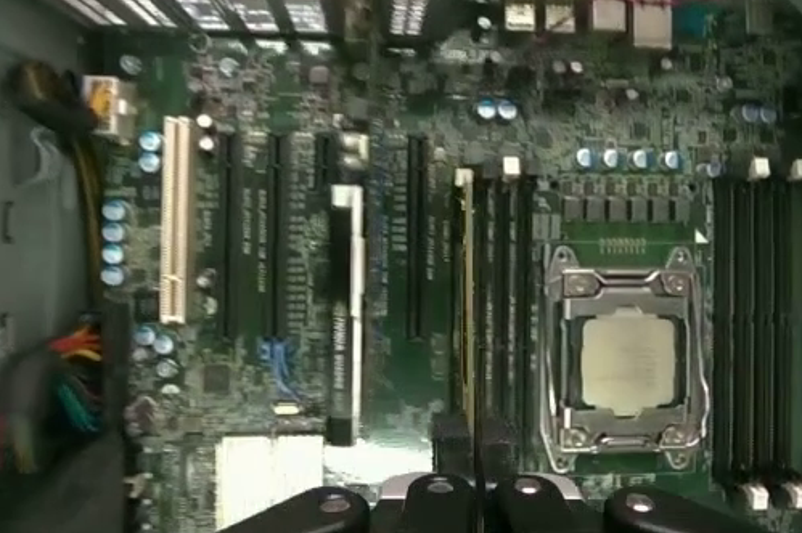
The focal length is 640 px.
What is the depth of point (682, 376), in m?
0.289
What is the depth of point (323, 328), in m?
0.283
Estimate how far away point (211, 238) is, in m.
0.275
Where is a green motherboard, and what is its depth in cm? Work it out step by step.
Pixel: (375, 243)
Edges: (109, 297), (714, 263)
Size in pixels = sqrt((714 - 109)**2 + (297 - 263)**2) = 606 px
Real size ~ 27.1 cm
Depth = focal length * real size / size in pixels = 640 * 27.1 / 606 = 28.6 cm
